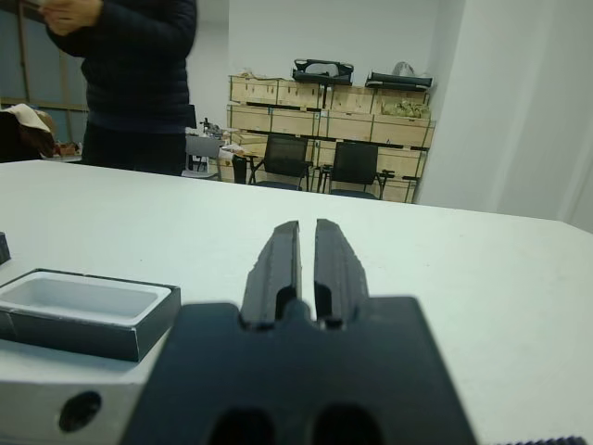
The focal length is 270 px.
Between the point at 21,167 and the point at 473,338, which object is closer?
the point at 473,338

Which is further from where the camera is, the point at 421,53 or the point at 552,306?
the point at 421,53

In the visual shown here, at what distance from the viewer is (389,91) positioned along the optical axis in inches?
105.16

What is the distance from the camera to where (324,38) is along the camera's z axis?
2.672 metres

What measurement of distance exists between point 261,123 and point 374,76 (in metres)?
1.219

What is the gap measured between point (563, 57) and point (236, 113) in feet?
9.155

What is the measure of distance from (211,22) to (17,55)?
2181mm

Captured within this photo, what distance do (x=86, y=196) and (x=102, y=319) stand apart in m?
0.409

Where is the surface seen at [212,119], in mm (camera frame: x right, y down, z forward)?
(-1146, -1460, 3380)

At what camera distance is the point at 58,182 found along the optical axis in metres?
0.513

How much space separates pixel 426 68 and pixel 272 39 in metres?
1.534

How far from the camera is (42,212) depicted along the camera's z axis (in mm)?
357

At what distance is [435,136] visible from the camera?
232.6 cm

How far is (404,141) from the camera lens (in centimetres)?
271.2

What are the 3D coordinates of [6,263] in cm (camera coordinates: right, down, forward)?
(-26.2, 2.3, 23.2)

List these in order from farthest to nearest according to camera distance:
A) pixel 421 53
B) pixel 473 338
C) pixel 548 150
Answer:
pixel 421 53 → pixel 548 150 → pixel 473 338

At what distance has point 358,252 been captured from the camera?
0.339 m

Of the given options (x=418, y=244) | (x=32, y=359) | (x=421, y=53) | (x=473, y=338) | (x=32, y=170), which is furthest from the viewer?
(x=421, y=53)

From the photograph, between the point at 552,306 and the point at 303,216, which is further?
the point at 303,216

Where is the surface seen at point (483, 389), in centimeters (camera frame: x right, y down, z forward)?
(10.3, 8.8, 15.8)

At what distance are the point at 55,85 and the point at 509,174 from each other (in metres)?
4.892

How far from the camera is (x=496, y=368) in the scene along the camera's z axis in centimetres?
17.6

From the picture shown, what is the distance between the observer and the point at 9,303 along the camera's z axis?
0.148 meters
